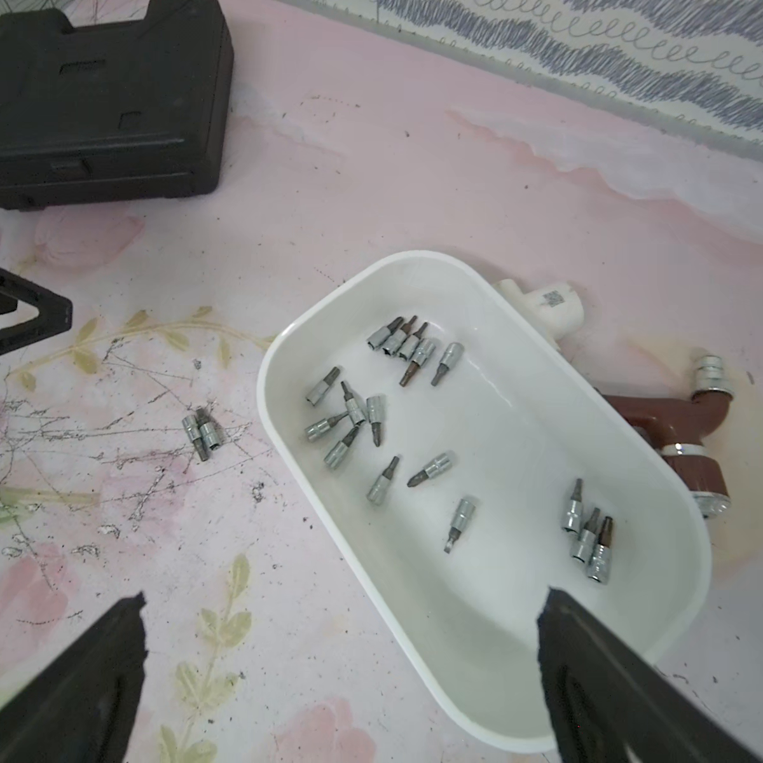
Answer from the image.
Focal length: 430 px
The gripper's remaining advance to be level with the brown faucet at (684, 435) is 16.3cm.
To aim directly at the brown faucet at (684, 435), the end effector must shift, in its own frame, down.
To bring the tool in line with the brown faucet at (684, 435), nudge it right.
